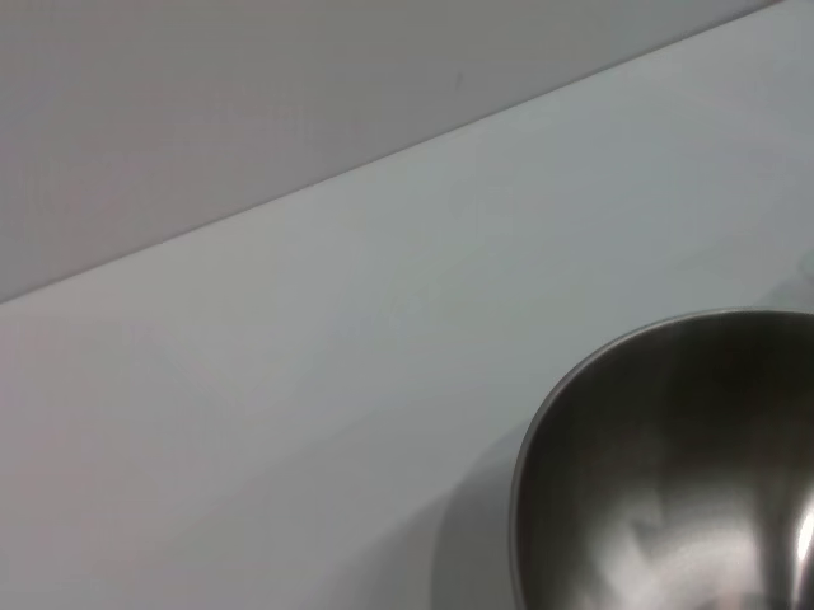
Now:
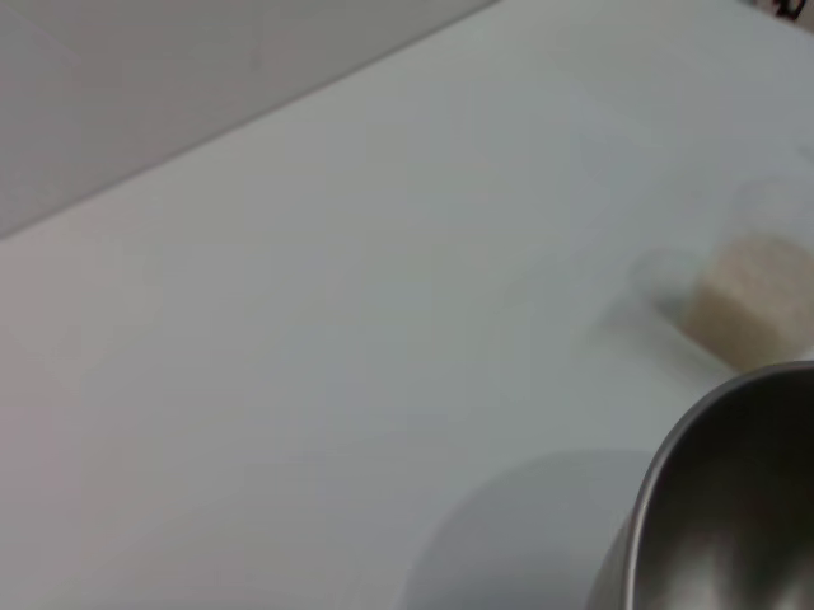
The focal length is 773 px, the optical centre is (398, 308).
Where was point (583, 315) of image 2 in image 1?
[745, 292]
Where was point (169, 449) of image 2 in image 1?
[374, 362]
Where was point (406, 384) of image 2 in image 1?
[573, 333]
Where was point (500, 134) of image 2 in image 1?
[674, 141]
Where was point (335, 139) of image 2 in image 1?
[520, 143]
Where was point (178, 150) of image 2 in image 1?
[389, 148]
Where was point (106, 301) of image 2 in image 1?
[329, 255]
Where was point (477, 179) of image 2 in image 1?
[650, 178]
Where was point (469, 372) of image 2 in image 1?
[632, 329]
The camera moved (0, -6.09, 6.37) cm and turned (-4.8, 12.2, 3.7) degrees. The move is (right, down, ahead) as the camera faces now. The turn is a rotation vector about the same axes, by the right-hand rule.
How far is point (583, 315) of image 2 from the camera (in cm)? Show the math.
In image 1: (745, 292)
Lens distortion: small
With the camera's turn undone = (745, 292) rotated by (4.8, -12.2, -3.7) degrees = (560, 214)
Shift in y = 214 - 315 = -101 px
Pixels from centre = 214 - 308 = -94 px
Depth = (focal length * move down - pixels from centre * move ahead) / shift = (773 * (-6.09) - (-94) * 6.37) / (-101) = (-4707.57 - (-598.78)) / (-101) = -4108.79 / (-101) = 40.7 cm
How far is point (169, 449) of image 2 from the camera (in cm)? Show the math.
In image 1: (374, 362)
Lens distortion: small
With the camera's turn undone = (374, 362) rotated by (4.8, -12.2, -3.7) degrees = (207, 304)
Shift in y = 304 - 449 = -145 px
Pixels from centre = 304 - 308 = -4 px
Depth = (focal length * move down - pixels from centre * move ahead) / shift = (773 * (-6.09) - (-4) * 6.37) / (-145) = (-4707.57 - (-25.48)) / (-145) = -4682.09 / (-145) = 32.3 cm
